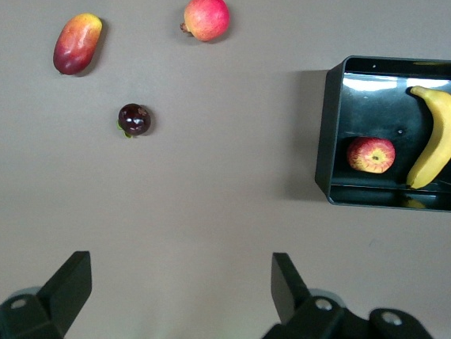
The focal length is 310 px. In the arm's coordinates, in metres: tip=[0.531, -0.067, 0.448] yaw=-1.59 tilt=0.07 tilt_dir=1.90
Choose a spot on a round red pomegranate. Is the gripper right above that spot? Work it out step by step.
Round red pomegranate: at (206, 13)
Where the gripper would land: (209, 158)
Offset right in the picture ≈ 0.001 m
Offset up in the picture ≈ 0.250 m
Picture right, in the arm's axes = (cos(yaw), sin(yaw)) = (cos(-1.59), sin(-1.59)) = (-0.019, -1.000)
Picture up, in the arm's axes = (-sin(yaw), cos(yaw)) = (1.000, -0.019)
Move = offset right × picture right + offset up × picture up = 0.001 × (-0.019, -1.000) + 0.250 × (1.000, -0.019) = (0.250, -0.006) m
Goal = tip + move = (0.531, -0.067) + (0.250, -0.006) = (0.781, -0.073) m
Distance to move = √(0.250² + (-0.006)²) = 0.250 m
Lined up (within 0.02 m)? 0.250 ≥ 0.02, so no
